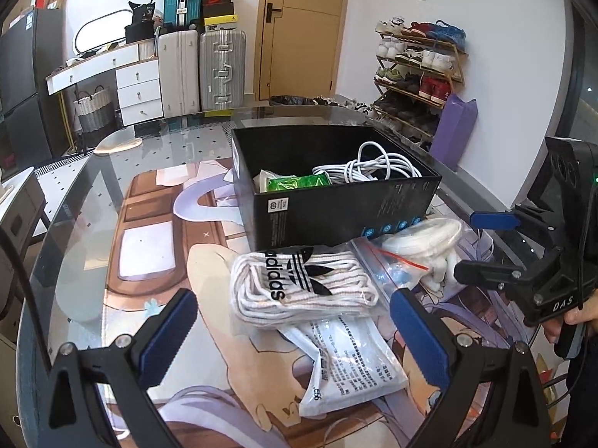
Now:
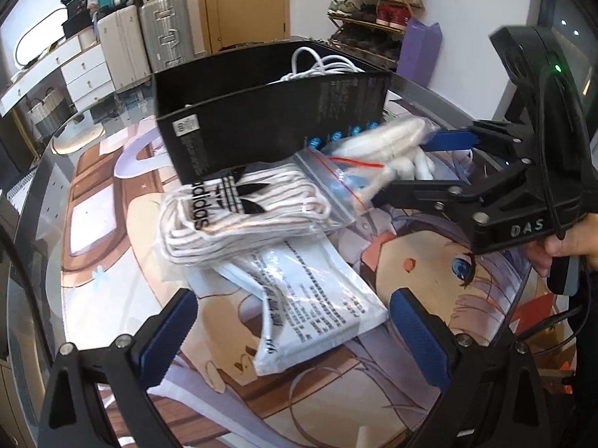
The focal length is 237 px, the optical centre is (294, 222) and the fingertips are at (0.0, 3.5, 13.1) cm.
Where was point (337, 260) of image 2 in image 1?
[376, 336]
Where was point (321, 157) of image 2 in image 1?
[373, 248]
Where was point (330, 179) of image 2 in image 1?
[379, 270]
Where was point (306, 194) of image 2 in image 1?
[361, 283]
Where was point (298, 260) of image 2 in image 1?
[346, 332]
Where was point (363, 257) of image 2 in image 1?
[396, 336]
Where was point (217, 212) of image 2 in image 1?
[289, 286]
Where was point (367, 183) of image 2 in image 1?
[410, 279]
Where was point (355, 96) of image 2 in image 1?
[411, 197]
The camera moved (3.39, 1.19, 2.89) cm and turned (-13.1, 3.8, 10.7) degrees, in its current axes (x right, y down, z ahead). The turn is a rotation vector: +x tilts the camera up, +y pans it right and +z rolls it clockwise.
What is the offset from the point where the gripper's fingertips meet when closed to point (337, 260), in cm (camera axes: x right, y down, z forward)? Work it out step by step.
Same point in image 1: (376, 336)
Lens distortion: too large to triangulate
Depth by eye: about 12.4 cm
Right of the camera = (x - centre x) * depth / focal length = (337 - 294) * 12.4 / 237 = 2.2 cm
Down from the camera = (y - centre y) * depth / focal length = (260 - 222) * 12.4 / 237 = 2.0 cm
From the fingertips = (right, down, depth) - fingertips = (2.2, 2.0, 12.4) - (0.0, 3.5, 13.1) = (2.2, -1.5, -0.7) cm
Is that point where the fingertips would close? maybe
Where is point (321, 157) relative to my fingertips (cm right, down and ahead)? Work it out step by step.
Same point in image 1: (373, 248)
Lens distortion: too large to triangulate
Depth by eye: about 15.8 cm
Right of the camera: about 1.9 cm
Down from the camera: about -4.5 cm
From the fingertips = (right, down, depth) - fingertips = (1.9, -4.5, 15.8) - (0.0, 3.5, 13.1) = (1.9, -8.0, 2.7) cm
Is that point where the fingertips would close? no
